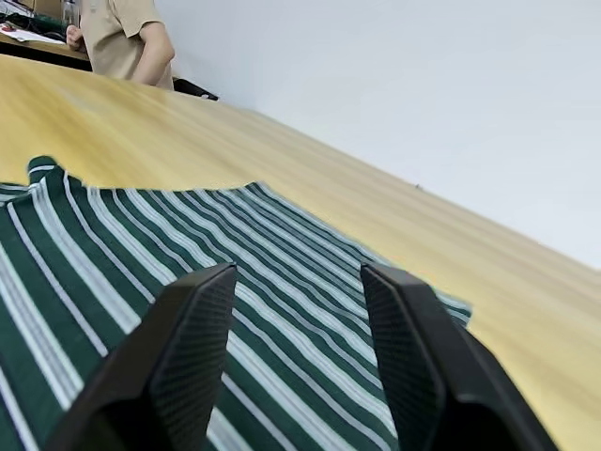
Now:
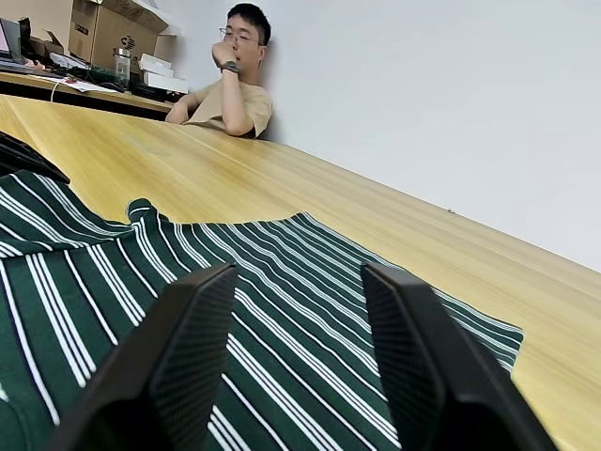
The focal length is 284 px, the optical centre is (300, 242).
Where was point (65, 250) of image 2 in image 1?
out of view
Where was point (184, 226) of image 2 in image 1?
[103, 192]
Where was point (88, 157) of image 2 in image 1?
[5, 110]
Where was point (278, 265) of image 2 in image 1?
[217, 238]
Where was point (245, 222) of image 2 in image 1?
[188, 189]
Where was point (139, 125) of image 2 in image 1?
[78, 78]
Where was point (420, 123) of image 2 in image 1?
[392, 92]
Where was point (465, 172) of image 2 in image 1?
[434, 146]
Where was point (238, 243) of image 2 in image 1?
[174, 213]
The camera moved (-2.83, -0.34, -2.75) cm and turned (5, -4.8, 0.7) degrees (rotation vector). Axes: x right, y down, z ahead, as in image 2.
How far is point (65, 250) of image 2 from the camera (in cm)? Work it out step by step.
Match in image 1: out of view, so can't triangulate
Estimated depth ≈ 20.5 cm
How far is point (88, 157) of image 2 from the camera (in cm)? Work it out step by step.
Match in image 1: (5, 110)
Lens distortion: too large to triangulate
Estimated depth ≈ 40.5 cm
